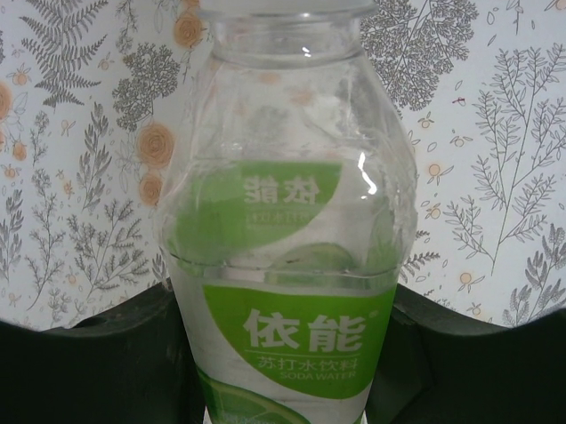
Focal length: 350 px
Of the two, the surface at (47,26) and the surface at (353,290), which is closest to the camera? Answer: the surface at (353,290)
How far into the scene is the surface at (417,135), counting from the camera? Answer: 27.0 cm
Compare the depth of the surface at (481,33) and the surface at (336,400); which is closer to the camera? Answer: the surface at (336,400)
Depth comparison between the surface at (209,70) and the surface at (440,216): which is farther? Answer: the surface at (209,70)
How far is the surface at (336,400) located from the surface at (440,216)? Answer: 21.9 cm
